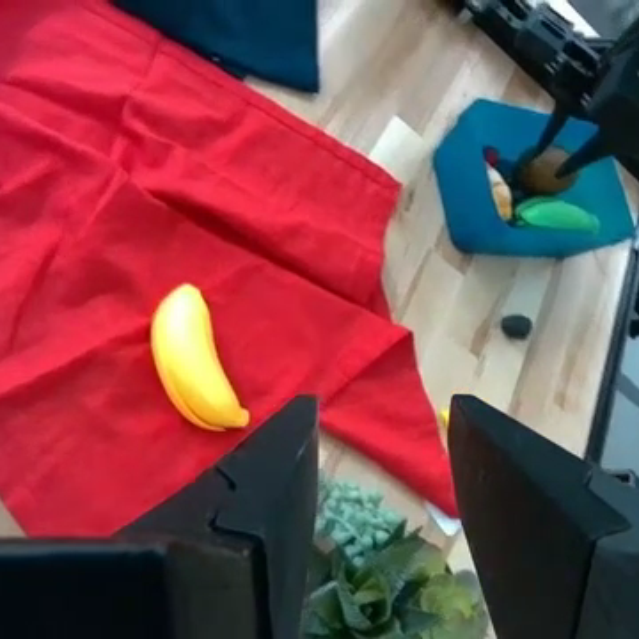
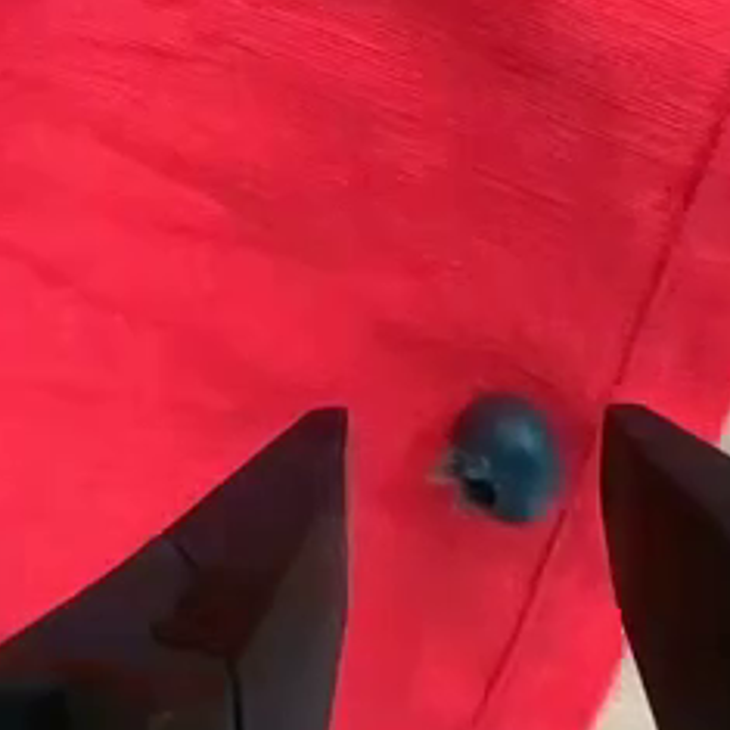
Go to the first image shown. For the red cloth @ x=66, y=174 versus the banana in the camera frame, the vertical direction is up.
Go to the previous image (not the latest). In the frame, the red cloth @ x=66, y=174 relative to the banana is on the left.
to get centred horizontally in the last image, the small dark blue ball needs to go left.
